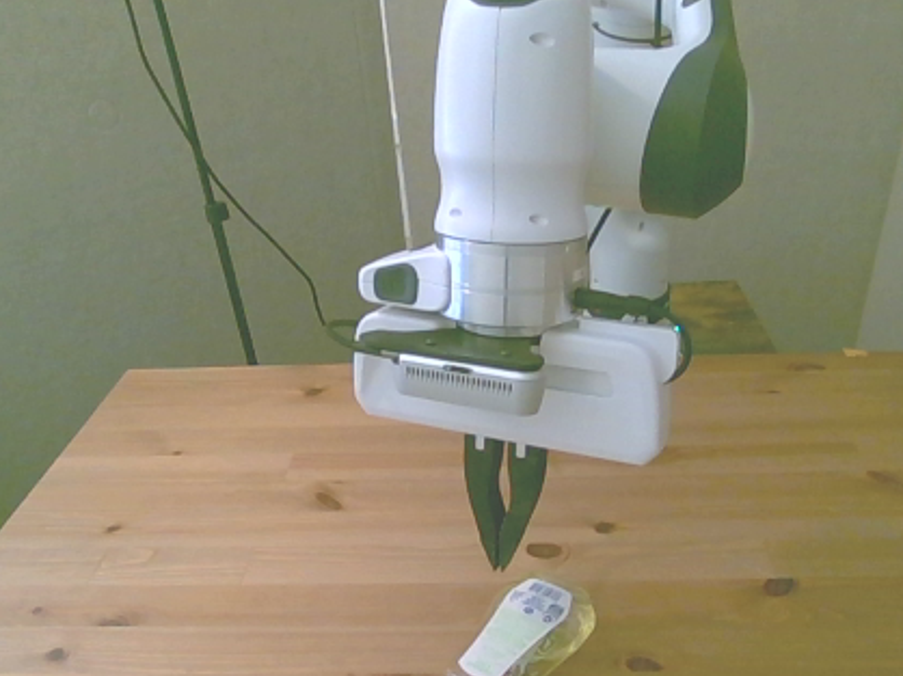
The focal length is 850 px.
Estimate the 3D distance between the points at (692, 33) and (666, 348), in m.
0.21
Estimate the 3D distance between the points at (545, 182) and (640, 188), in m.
0.09
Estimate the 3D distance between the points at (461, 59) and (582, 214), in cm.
10.3
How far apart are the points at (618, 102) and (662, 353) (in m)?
0.15
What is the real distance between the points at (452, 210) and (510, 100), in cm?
6.6
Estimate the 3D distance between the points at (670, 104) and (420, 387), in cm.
22.0
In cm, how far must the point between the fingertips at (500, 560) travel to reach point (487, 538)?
2.4
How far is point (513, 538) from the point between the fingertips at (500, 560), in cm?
3.0
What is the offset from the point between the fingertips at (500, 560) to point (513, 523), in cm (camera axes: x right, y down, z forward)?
0.8, -2.8, -2.8
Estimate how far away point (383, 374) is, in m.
0.54
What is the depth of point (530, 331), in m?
0.48
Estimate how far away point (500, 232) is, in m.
0.45
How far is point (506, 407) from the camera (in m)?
0.51
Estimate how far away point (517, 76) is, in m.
0.42
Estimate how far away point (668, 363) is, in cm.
47.6
